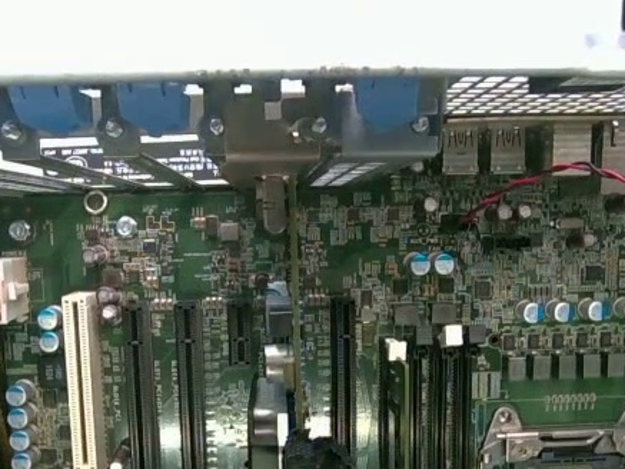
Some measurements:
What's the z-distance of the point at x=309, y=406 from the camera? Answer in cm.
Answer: Roughly 22.4 centimetres.
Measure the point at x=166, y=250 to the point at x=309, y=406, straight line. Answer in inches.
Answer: Roughly 3.3 inches.
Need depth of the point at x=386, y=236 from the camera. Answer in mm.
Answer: Roughly 227 millimetres.
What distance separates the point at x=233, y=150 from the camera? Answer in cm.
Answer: Roughly 11.4 centimetres.
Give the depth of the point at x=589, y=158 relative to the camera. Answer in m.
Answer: Roughly 0.204 metres.
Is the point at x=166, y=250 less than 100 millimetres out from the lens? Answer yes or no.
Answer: No.
